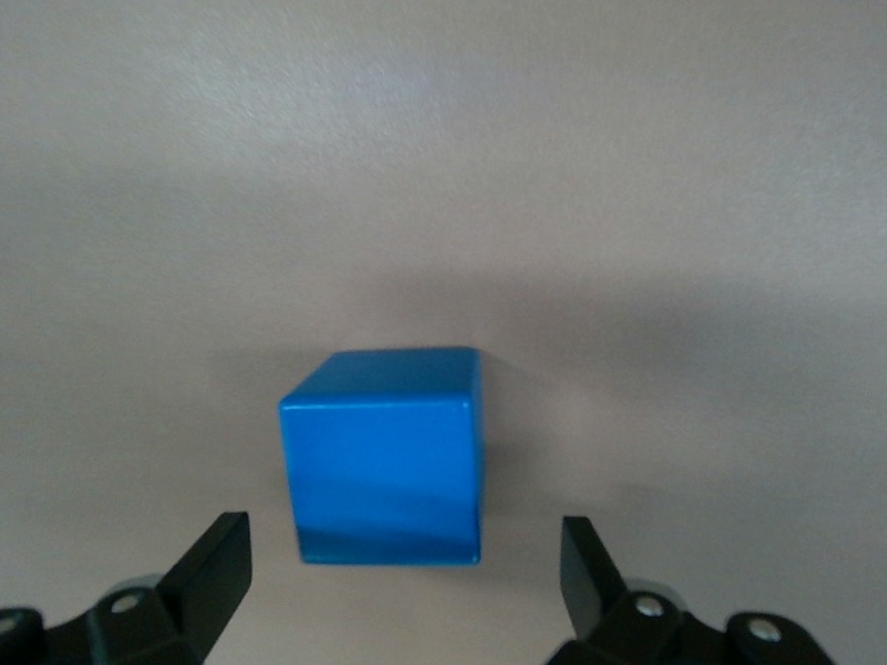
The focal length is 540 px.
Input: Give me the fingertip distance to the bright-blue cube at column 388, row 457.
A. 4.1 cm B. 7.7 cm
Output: A
